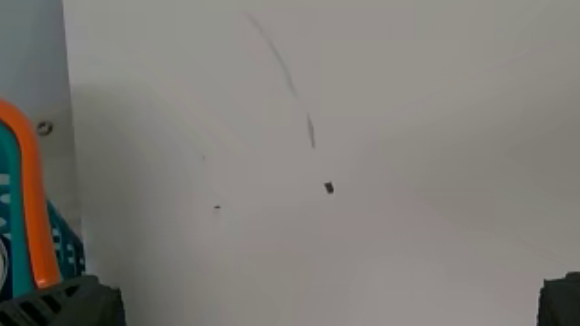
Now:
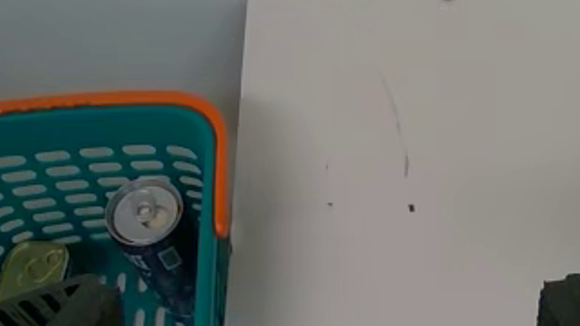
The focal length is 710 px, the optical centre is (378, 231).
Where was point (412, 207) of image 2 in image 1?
[329, 186]
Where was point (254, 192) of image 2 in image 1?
[110, 215]
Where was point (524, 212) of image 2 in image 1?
[483, 161]
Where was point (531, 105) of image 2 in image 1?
[461, 17]
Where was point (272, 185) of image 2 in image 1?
[133, 199]
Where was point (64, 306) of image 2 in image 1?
on the gripper
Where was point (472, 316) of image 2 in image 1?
[442, 320]
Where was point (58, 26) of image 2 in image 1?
out of view
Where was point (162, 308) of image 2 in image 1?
out of view
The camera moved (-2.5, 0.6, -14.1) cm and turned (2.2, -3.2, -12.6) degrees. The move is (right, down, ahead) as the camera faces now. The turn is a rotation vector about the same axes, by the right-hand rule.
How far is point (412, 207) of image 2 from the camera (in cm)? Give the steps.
Match in image 1: (329, 186)
Lens distortion: small
Corrected for the turn = (329, 186) rotated by (-2.2, 3.2, 12.6) degrees = (376, 208)
Disparity in x = 376 - 412 = -36 px
Pixels from centre = 376 - 378 = -2 px
Depth = (focal length × move right - pixels from centre × move ahead) / disparity = (710 × (-2.5) - (-2) × (-14.1)) / (-36) = (-1775 - 28.2) / (-36) = -1803.2 / (-36) = 50.1 cm
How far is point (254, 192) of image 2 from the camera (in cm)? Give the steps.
Match in image 1: (110, 215)
Lens distortion: small
Corrected for the turn = (110, 215) rotated by (-2.2, 3.2, 12.6) degrees = (161, 189)
Disparity in x = 161 - 254 = -93 px
Pixels from centre = 161 - 378 = -217 px
Depth = (focal length × move right - pixels from centre × move ahead) / disparity = (710 × (-2.5) - (-217) × (-14.1)) / (-93) = (-1775 - 3059.7) / (-93) = -4834.7 / (-93) = 52.0 cm
